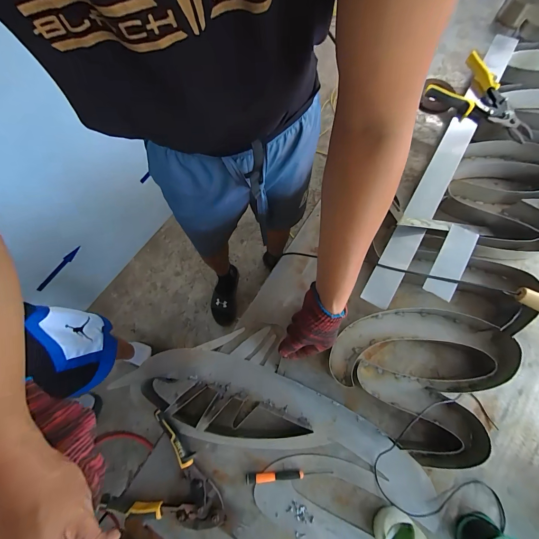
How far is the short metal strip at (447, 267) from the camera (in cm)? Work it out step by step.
Opposite edges: (467, 229), (436, 296)
True size across the line of sight ≈ 13.9 cm
Size in the image = √((467 − 436)² + (296 − 229)²) = 74 px
Focal length ≈ 280 px
Depth = focal length × true size / size in the image = 280 × 13.9 / 74 = 52.6 cm
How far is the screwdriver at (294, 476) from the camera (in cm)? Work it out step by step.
Opposite edges: (246, 480), (332, 472)
True size across the line of sight ≈ 14.7 cm
Size in the image = √((332 − 246)² + (480 − 472)²) = 86 px
Depth = focal length × true size / size in the image = 280 × 14.7 / 86 = 47.9 cm
